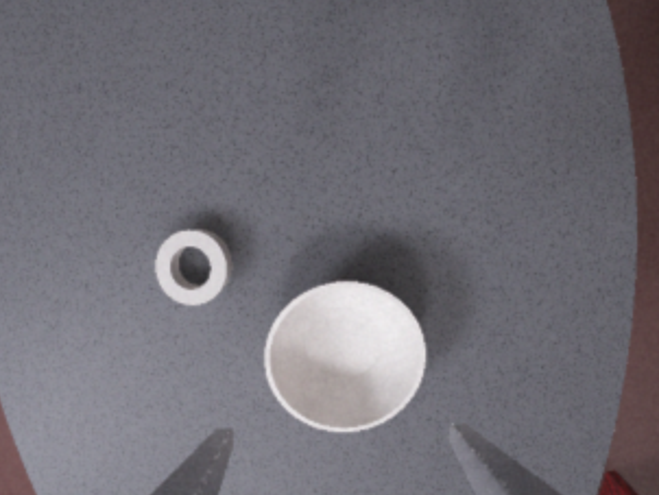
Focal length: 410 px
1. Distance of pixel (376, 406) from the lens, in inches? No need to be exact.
About 11 in
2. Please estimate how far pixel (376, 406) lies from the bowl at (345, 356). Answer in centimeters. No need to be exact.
About 5 cm
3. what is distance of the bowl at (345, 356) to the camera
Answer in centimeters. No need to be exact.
About 31 cm
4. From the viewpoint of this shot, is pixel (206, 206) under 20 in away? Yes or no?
Yes
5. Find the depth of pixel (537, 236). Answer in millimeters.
About 304 mm
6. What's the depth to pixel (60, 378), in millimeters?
About 311 mm
